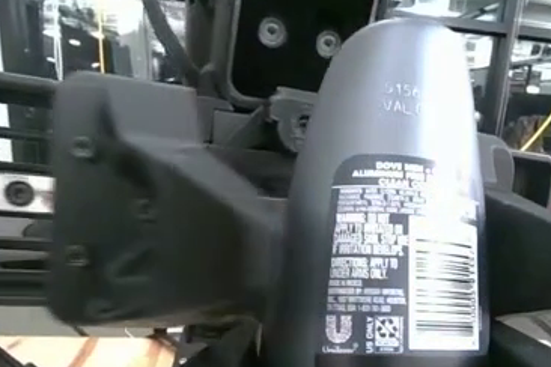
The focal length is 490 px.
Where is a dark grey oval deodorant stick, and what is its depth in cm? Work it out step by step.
Location: (375, 328)
Endpoints: (281, 268), (483, 279)
Size in pixels = √((483 - 281)² + (279 - 268)²) = 202 px
Physical size ≈ 3.6 cm
Depth = focal length × physical size / size in pixels = 490 × 3.6 / 202 = 8.7 cm
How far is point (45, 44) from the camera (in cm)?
270.5
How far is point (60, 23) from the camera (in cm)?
269.8
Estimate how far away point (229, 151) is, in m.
0.151
